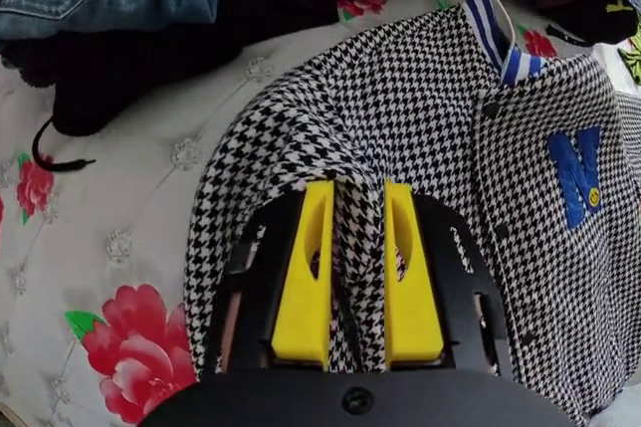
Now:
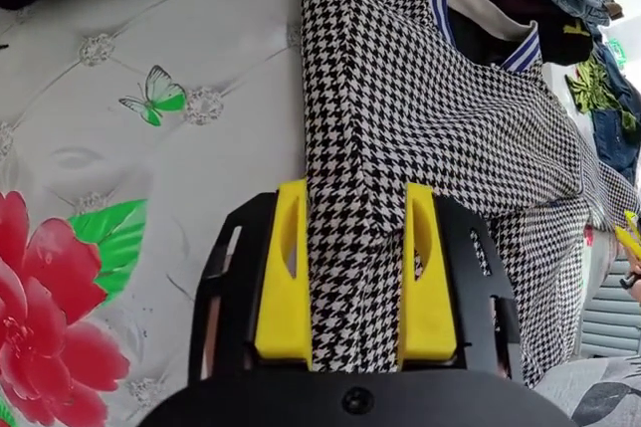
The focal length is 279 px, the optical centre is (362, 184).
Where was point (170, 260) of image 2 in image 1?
hidden
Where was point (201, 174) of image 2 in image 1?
hidden
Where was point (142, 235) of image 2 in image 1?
hidden
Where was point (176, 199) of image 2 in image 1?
hidden
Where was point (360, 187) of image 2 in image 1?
hidden
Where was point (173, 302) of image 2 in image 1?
hidden
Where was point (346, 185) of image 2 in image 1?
hidden
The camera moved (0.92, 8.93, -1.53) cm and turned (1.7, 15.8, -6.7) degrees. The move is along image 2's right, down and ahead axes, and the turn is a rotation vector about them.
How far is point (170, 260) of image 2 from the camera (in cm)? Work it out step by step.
In image 1: hidden, so can't triangulate
Depth by eye ≈ 15.9 cm
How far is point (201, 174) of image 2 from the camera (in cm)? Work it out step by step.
In image 1: hidden, so can't triangulate
Depth by eye ≈ 17.9 cm
